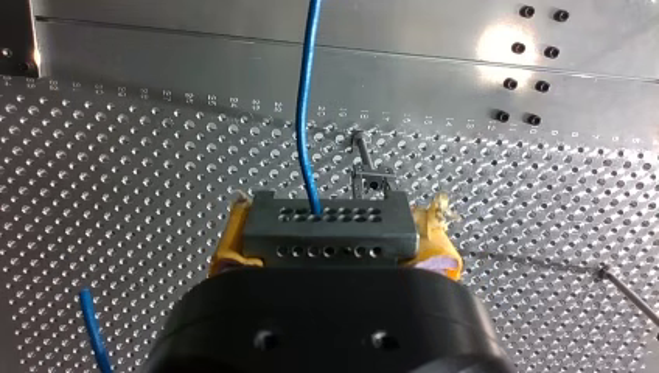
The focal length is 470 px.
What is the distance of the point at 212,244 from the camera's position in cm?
48.5

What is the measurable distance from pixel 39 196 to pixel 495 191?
44.9 cm

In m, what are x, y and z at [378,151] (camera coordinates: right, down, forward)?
(0.045, -0.046, 0.448)

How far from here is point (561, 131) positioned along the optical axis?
44.2 centimetres

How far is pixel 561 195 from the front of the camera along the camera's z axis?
467 mm

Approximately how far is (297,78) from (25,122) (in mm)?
254

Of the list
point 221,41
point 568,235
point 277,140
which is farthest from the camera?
point 568,235

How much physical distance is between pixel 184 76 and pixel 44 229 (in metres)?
0.22

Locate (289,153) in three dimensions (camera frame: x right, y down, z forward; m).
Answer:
(-0.040, -0.044, 0.447)

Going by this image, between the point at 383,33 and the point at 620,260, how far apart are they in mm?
346

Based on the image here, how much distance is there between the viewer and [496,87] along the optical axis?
42.5 cm

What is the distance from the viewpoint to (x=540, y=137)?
0.44 m

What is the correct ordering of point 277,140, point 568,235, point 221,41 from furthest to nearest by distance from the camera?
point 568,235
point 277,140
point 221,41

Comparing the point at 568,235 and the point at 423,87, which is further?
the point at 568,235

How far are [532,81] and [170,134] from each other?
33.5 cm

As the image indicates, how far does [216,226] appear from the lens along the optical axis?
0.47m

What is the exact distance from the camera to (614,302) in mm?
517

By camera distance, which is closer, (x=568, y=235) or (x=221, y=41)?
(x=221, y=41)

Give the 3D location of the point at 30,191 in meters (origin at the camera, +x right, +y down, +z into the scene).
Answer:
(-0.294, -0.007, 0.459)

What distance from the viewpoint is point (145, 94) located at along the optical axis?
1.390 feet

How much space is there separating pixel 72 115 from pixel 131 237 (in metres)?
0.13

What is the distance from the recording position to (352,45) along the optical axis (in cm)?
40.9

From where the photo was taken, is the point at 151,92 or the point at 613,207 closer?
the point at 151,92
